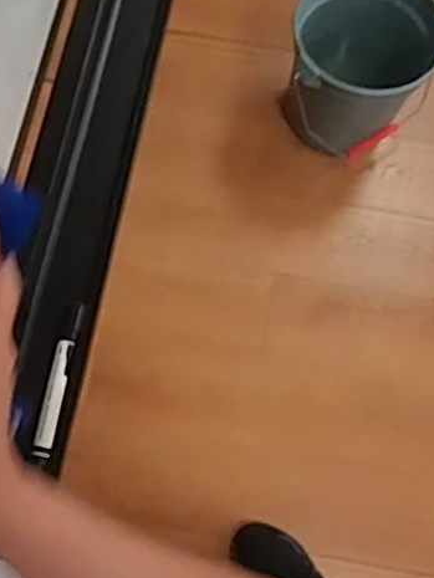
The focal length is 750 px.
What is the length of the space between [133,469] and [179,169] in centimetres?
53.3

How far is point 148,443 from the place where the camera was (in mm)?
1233

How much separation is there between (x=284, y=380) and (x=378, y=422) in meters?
0.169

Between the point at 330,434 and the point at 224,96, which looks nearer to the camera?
the point at 330,434

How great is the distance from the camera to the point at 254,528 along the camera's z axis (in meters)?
1.185

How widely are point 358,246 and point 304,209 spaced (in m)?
0.119

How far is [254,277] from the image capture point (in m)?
1.338

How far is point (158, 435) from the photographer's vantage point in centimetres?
123.5

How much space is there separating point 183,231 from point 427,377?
0.485m

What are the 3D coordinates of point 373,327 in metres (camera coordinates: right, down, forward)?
(0.269, 0.067, 1.319)

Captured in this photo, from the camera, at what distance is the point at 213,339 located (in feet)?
4.224

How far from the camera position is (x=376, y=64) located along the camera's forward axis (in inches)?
53.16

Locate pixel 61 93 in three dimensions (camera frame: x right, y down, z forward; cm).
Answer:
(-13.9, -17.4, 67.7)

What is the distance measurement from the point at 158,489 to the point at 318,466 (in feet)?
0.866

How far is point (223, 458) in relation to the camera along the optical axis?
1.224m

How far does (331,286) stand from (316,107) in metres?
0.355

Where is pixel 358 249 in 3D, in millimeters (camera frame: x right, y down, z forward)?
(252, -70, 1372)

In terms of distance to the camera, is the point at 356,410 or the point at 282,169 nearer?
the point at 356,410

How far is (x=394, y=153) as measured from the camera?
146.3cm

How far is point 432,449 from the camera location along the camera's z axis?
49.61 inches

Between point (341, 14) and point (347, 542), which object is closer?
point (347, 542)
